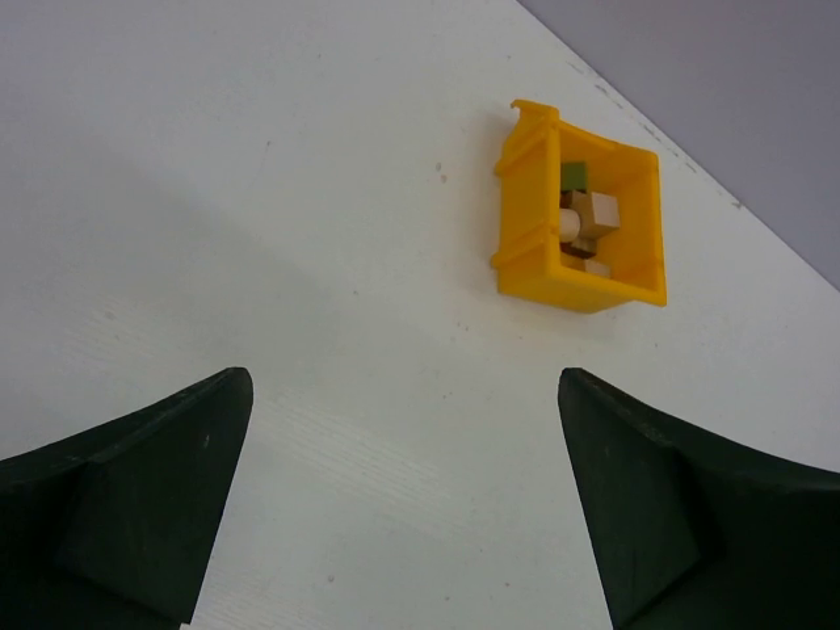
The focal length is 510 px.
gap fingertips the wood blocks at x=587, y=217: 34.1 cm
